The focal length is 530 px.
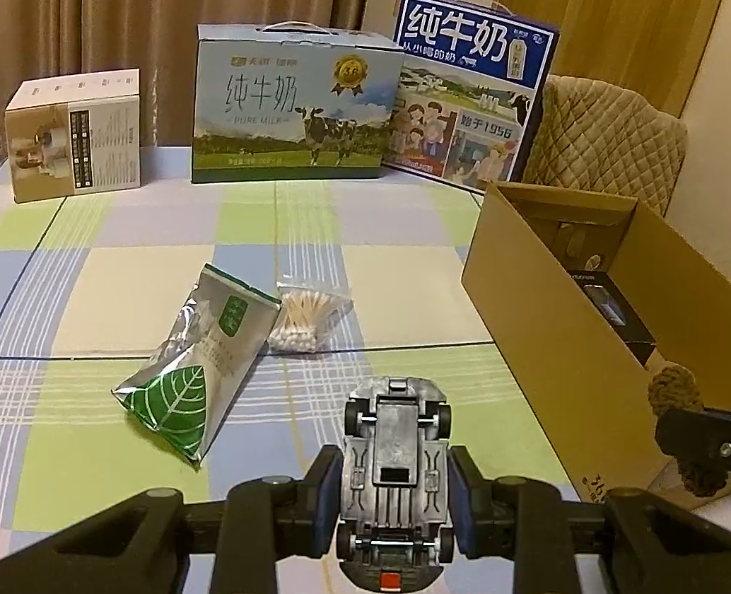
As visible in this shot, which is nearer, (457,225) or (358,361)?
(358,361)

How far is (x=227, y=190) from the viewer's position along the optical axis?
2.239ft

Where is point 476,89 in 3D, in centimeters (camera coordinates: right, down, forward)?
(15.5, -30.0, 70.9)

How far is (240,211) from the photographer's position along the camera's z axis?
64.8cm

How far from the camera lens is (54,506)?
0.302 m

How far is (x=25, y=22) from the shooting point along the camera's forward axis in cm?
116.9

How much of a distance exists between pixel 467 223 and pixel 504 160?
0.423 ft

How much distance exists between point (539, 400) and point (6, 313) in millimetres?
516

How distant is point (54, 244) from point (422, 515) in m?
0.566

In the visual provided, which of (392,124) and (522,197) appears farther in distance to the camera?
(392,124)

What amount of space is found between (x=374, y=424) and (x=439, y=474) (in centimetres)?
2.4

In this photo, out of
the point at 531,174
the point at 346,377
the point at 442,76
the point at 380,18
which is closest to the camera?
the point at 346,377

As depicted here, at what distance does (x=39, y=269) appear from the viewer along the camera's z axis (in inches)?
19.66

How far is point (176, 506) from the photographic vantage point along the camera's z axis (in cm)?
8.8

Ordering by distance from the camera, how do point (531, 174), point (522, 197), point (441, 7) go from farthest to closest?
point (531, 174)
point (441, 7)
point (522, 197)

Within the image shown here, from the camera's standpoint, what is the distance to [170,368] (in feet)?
1.237

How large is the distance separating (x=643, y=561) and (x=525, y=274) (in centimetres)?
41.0

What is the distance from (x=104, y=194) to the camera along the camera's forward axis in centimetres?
63.2

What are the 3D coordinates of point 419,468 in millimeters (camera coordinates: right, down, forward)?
(15, 47, 141)

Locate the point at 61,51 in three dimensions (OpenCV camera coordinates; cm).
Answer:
(-88.2, -71.9, 122.6)

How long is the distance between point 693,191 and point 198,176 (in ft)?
3.100

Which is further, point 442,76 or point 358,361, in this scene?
point 442,76

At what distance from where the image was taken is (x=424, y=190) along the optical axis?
775 mm
